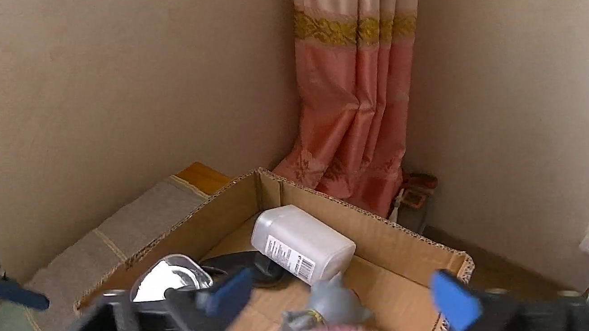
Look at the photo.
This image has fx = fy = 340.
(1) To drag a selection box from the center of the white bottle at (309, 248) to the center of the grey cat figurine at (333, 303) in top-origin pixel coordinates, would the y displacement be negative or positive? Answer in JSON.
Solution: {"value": "positive"}
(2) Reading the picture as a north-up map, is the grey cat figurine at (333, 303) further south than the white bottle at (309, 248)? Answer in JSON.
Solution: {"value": "yes"}
